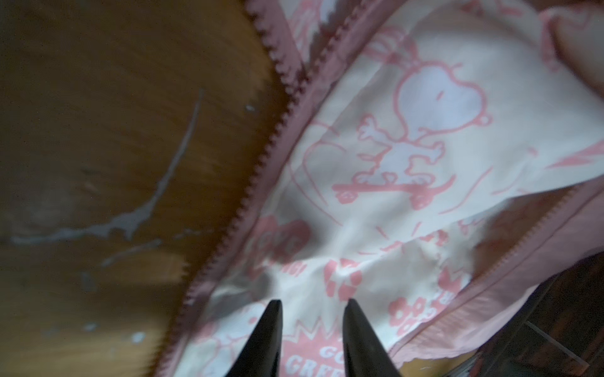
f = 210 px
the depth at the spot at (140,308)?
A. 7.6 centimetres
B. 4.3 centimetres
A. 7.6 centimetres
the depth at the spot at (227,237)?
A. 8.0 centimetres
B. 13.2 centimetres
A. 8.0 centimetres
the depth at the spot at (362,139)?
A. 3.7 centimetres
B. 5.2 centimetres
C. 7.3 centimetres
C. 7.3 centimetres
